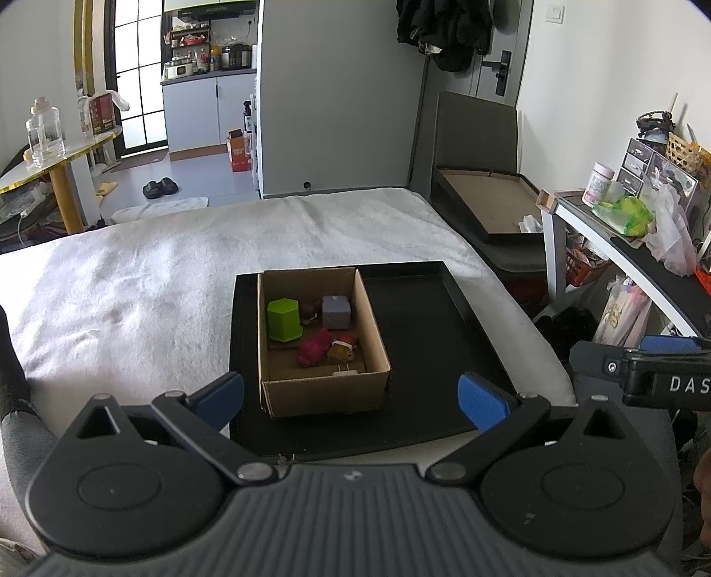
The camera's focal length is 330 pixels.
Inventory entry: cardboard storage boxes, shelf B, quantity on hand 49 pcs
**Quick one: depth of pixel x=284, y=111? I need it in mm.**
1399 mm

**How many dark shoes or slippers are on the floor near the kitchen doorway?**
Two.

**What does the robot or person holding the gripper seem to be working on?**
Probably moving small objects into or out of a box

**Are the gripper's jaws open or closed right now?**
The gripper's jaws are wide open.

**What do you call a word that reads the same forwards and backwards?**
A palindrome

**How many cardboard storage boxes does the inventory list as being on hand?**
The inventory lists 49 pcs on hand.

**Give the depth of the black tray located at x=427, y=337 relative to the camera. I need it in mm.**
494 mm

